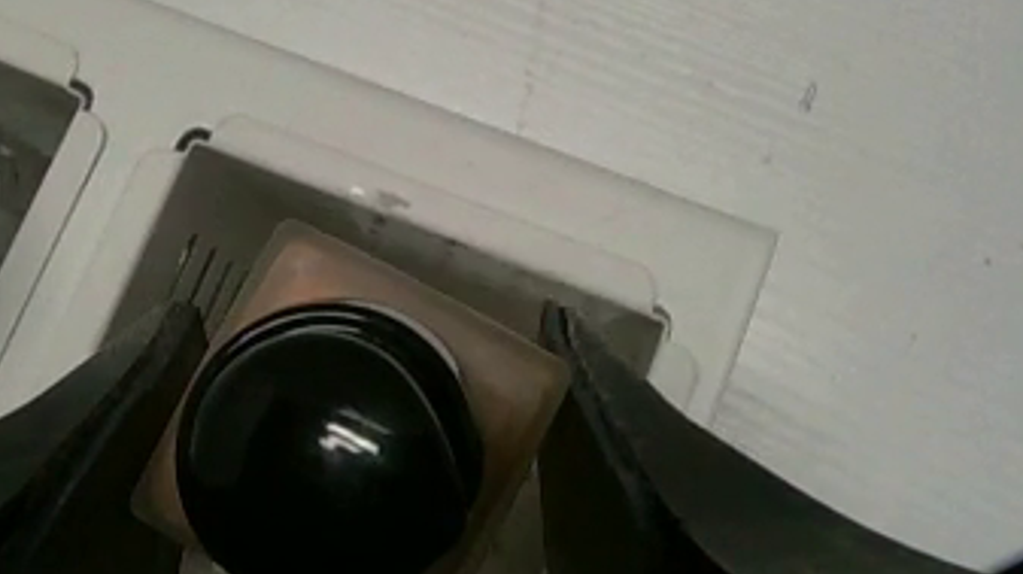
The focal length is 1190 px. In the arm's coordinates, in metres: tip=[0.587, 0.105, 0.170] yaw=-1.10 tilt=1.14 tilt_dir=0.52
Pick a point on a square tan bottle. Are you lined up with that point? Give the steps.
Square tan bottle: at (344, 444)
Spot straight below the gripper: (369, 335)
Error right in the picture ≈ 0.002 m
Error up in the picture ≈ -0.016 m
Picture right, in the arm's axes = (cos(yaw), sin(yaw)) = (cos(-1.10), sin(-1.10)) = (0.454, -0.891)
Picture up, in the arm's axes = (-sin(yaw), cos(yaw)) = (0.891, 0.454)
Move = error right · picture right + error up · picture up = 0.002 · (0.454, -0.891) + (-0.016) · (0.891, 0.454) = (-0.013, -0.009) m
Goal = tip + move = (0.587, 0.105) + (-0.013, -0.009) = (0.574, 0.096) m
Length of the move = √((-0.013)² + (-0.009)²) = 0.016 m
Lined up (within 0.02 m)? 0.016 < 0.02, so yes
